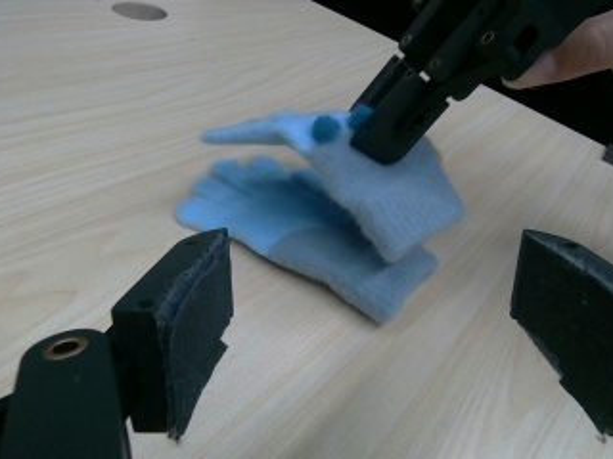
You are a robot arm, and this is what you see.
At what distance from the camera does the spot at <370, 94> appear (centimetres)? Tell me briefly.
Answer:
Close to 17.9 cm.
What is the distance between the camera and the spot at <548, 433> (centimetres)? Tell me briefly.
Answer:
About 16.6 cm from the camera.
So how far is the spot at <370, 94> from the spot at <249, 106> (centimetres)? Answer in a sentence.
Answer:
My estimate is 16.1 cm.
